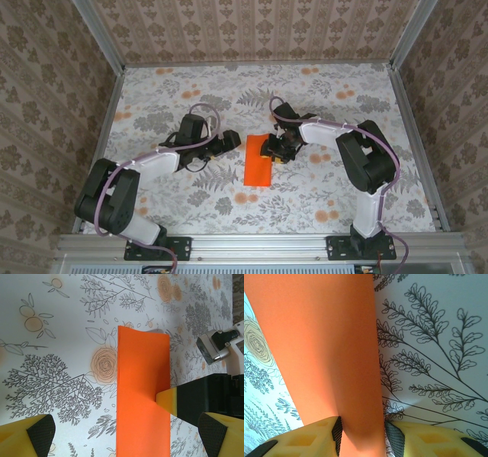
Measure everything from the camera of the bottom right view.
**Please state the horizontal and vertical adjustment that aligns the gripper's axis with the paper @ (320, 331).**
left by 2.5 centimetres, then up by 5.5 centimetres

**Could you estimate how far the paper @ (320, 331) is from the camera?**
7.7 centimetres

